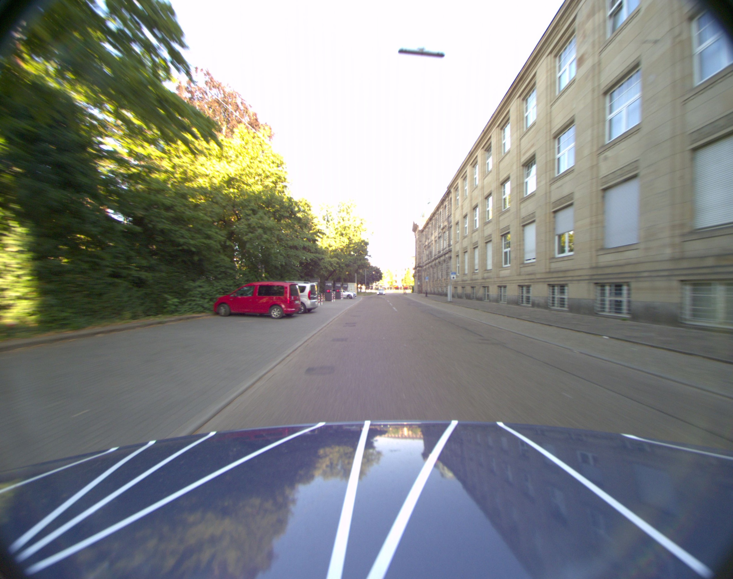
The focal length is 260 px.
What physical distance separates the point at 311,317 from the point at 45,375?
10.1 meters

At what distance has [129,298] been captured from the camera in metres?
9.66

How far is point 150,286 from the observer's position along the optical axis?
34.1ft

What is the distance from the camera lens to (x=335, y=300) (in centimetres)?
3006

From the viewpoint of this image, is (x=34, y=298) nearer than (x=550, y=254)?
Yes

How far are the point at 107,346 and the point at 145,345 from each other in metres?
0.85

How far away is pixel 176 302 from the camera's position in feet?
38.7

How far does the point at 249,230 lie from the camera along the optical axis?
1528 cm

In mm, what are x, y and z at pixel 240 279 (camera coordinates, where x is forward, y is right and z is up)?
(16843, -8337, 870)

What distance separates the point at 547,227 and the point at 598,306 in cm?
566

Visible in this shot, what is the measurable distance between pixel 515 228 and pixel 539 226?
10.0 ft

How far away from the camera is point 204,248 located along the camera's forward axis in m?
12.6

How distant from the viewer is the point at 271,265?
66.7 ft

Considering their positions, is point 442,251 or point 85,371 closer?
point 85,371

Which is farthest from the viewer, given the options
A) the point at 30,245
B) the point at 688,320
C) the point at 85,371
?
the point at 688,320

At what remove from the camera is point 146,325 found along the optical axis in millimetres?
9506

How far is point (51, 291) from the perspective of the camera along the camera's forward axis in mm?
7202

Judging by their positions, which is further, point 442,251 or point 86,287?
point 442,251

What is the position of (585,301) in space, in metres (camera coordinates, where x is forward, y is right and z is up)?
(12.10, 10.21, -0.42)

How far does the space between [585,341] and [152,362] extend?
1163cm

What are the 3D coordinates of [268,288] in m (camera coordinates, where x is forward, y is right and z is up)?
(12.50, -4.83, 0.21)

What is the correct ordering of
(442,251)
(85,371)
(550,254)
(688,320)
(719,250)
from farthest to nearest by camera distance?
(442,251)
(550,254)
(688,320)
(719,250)
(85,371)

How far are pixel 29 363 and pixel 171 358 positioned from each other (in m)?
2.50
